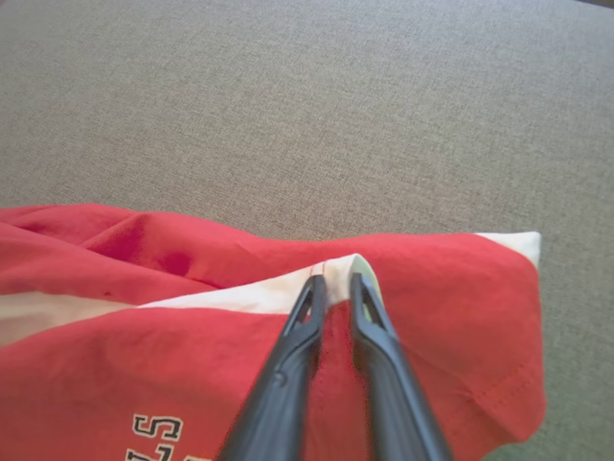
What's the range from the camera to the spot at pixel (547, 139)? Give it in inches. Close to 6.2 inches.
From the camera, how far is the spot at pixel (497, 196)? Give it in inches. The depth is 6.1 inches.
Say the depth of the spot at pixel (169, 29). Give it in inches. Roughly 12.4 inches from the viewpoint.
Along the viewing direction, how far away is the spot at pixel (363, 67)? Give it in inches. About 8.6 inches from the camera.
